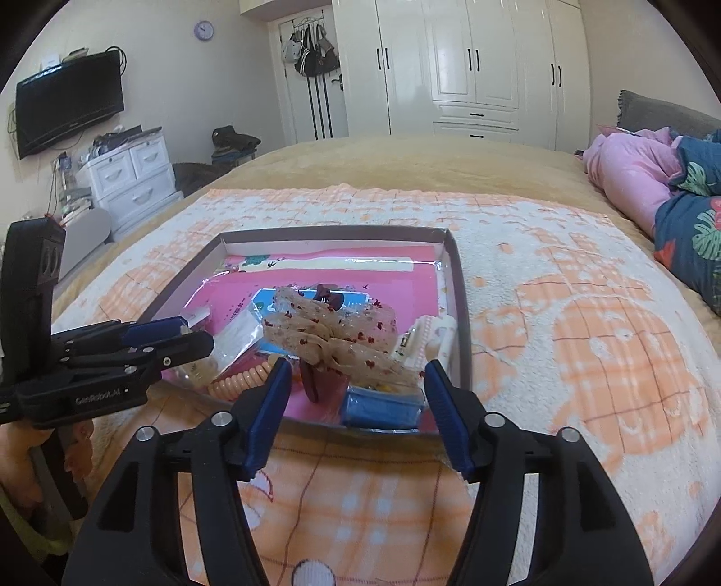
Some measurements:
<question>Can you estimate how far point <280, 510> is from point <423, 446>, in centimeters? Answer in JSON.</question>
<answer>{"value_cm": 9.5}</answer>
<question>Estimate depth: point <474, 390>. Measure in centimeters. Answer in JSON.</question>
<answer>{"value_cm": 17.7}</answer>
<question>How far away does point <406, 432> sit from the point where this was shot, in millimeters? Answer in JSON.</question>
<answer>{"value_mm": 129}</answer>
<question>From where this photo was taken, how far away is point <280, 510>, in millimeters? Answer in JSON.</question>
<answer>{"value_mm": 125}</answer>
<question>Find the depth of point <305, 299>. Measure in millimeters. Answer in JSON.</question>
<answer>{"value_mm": 178}</answer>
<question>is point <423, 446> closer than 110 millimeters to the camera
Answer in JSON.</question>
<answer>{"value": false}</answer>
